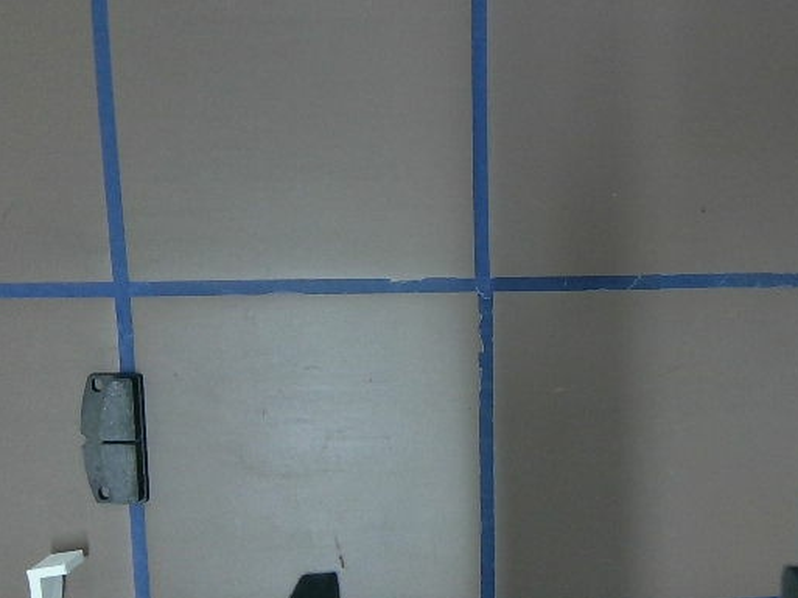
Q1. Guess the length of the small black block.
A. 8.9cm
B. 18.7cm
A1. A.

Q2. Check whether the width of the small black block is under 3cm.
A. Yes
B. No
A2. B.

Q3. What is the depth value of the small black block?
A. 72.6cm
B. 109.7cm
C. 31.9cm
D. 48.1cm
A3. D.

